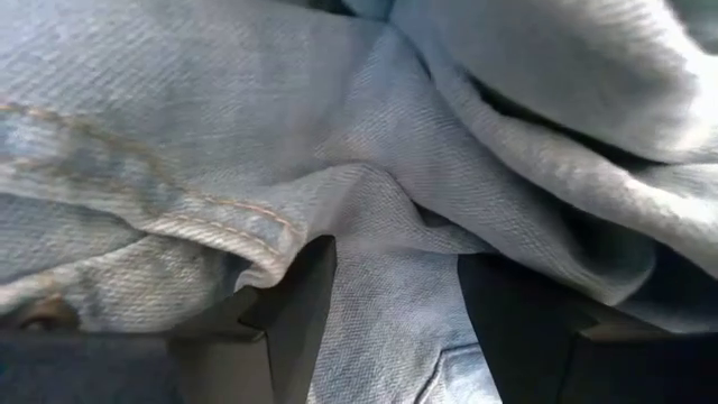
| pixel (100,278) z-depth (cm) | 8.0 |
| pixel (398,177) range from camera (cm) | 9.9 |
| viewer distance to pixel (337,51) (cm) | 9.7 |
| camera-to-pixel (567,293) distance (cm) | 7.1 |
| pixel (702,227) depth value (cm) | 6.1 |
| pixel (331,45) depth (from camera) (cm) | 9.6 |
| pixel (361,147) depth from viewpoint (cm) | 10.0 |
